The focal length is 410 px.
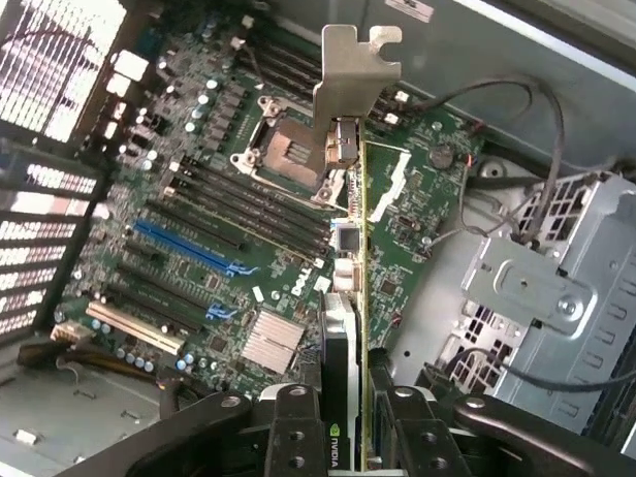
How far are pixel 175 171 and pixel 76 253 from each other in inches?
4.62

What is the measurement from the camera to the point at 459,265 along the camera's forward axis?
373 millimetres

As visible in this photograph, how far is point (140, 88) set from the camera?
1.119ft

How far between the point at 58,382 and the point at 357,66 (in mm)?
318

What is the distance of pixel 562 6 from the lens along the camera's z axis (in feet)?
0.676

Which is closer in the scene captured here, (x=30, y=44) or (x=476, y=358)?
(x=30, y=44)

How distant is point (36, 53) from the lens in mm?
253

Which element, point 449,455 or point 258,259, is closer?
point 449,455

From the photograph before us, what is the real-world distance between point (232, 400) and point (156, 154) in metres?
0.295

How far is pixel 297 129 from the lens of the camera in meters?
0.353

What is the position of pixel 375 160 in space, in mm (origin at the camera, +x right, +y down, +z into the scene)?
(50, -68, 357)

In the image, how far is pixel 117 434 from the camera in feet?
0.906

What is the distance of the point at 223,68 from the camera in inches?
13.73

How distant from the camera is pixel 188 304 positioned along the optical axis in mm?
353

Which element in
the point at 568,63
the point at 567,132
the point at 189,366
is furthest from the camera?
the point at 189,366

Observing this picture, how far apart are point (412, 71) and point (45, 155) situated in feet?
0.910

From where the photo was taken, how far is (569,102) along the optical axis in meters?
0.264

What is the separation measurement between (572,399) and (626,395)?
0.034 metres

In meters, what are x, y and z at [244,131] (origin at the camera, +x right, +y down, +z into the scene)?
(-0.064, -0.093, 0.355)

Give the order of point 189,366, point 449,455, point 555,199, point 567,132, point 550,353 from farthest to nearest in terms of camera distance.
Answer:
point 189,366 → point 555,199 → point 567,132 → point 550,353 → point 449,455

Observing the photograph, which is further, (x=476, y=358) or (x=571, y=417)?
(x=476, y=358)

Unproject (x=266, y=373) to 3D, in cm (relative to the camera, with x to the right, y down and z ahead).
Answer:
(-4.5, 11.9, 35.8)

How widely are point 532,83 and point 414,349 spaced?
0.784 ft
